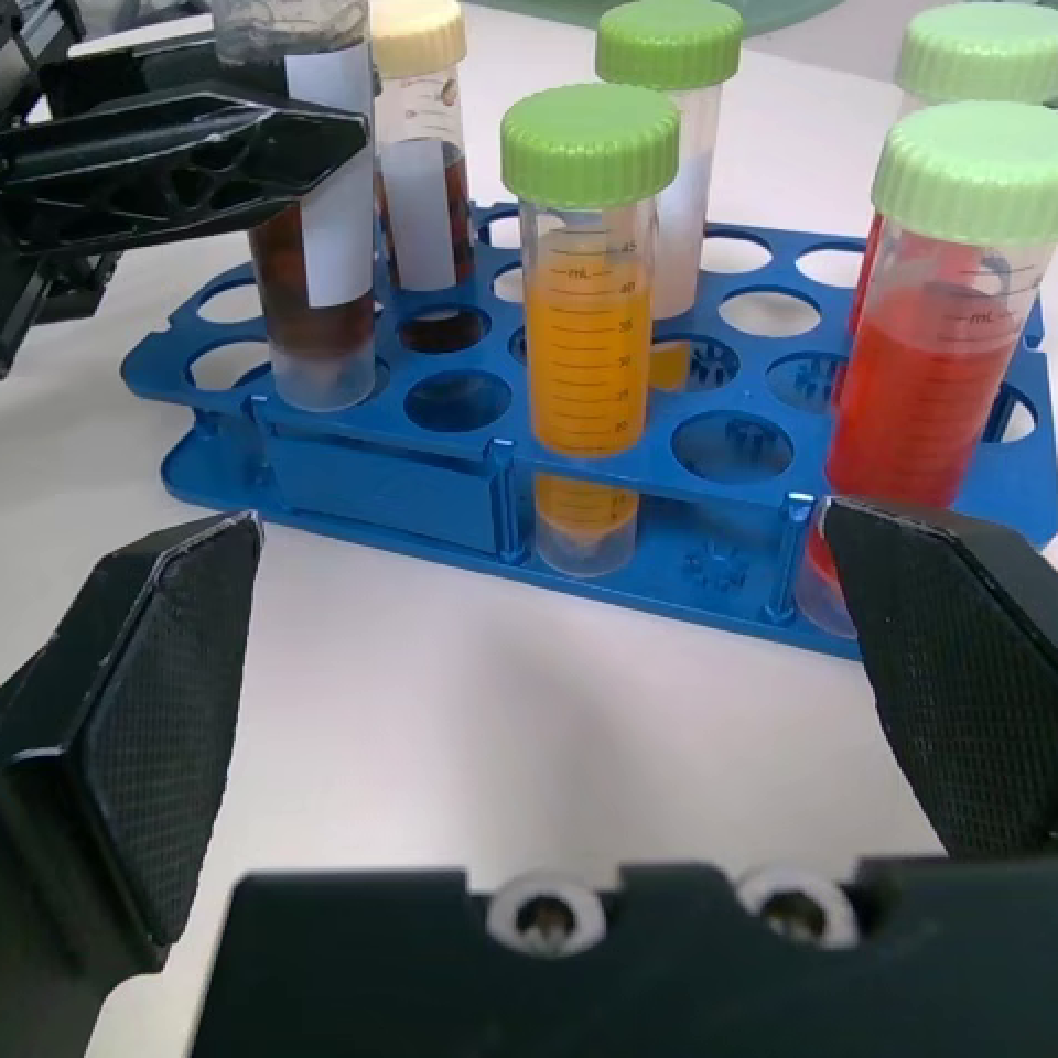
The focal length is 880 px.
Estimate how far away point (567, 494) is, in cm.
21.0
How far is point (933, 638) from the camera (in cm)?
8.1
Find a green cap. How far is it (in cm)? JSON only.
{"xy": [583, 144], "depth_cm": 15.3}
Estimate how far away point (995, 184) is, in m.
0.13
